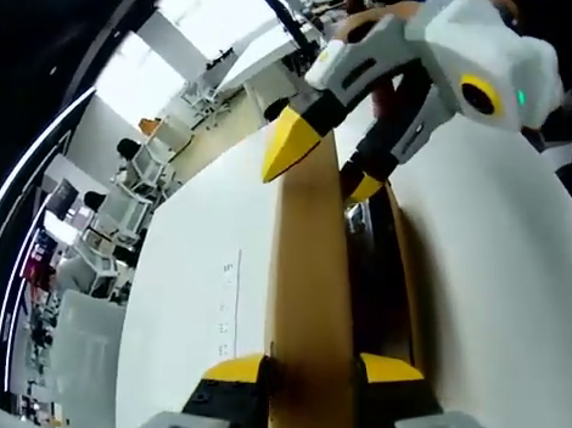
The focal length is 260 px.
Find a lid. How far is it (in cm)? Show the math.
Position in the image: (309, 315)
Edges: (268, 313), (351, 313)
Span in pixels = 351 - 268 = 83 px
True span ~ 4.1 cm
Depth = focal length * true span / span in pixels = 260 * 4.1 / 83 = 12.8 cm
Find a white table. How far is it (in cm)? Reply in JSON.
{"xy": [508, 315], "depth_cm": 21.2}
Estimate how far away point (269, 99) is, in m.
2.303
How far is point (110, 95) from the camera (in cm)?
316.9
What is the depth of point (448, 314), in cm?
25.5
